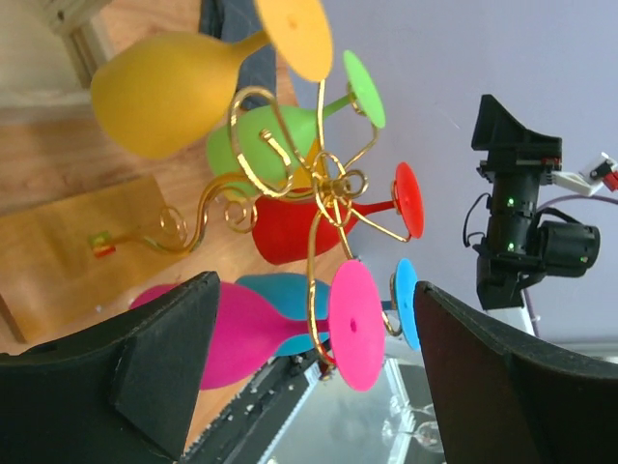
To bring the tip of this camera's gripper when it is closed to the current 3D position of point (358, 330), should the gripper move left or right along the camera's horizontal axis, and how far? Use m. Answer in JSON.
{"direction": "right", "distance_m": 0.027}

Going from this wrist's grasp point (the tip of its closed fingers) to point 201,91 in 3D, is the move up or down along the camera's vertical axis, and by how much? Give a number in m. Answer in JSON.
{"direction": "up", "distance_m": 0.116}

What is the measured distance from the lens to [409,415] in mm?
1120

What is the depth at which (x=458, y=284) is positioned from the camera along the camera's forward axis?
940 mm

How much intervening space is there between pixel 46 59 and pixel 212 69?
0.30 metres

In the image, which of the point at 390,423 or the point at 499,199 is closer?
the point at 499,199

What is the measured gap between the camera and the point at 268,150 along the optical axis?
362 millimetres

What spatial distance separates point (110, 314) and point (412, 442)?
91.1 centimetres

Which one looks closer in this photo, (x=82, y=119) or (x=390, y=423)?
(x=82, y=119)

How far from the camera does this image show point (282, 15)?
8.33 inches

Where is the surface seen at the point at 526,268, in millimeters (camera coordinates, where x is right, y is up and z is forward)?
(283, -44, 500)

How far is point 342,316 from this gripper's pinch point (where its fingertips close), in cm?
6.8

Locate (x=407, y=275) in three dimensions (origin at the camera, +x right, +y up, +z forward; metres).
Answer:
(0.077, -0.033, 0.317)

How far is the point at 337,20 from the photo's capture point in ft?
2.79

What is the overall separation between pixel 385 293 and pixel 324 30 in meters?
0.87

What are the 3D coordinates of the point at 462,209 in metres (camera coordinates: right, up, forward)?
(0.341, 0.061, 0.873)

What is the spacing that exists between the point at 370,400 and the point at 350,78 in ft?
2.78

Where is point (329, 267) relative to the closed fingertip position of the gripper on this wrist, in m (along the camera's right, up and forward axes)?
(0.036, -0.057, 0.747)

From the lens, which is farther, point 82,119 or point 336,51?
point 336,51

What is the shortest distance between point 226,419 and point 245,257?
0.837ft

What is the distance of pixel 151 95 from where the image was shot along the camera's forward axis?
25.6 cm

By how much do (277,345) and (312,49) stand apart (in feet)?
0.62

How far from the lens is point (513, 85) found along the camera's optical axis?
2.454 feet

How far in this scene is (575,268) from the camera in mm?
476

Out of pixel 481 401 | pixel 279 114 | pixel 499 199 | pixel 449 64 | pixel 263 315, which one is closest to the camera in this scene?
pixel 481 401

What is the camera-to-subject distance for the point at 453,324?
0.10 metres

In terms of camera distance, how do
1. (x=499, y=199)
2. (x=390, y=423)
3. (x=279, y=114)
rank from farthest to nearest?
(x=390, y=423)
(x=499, y=199)
(x=279, y=114)
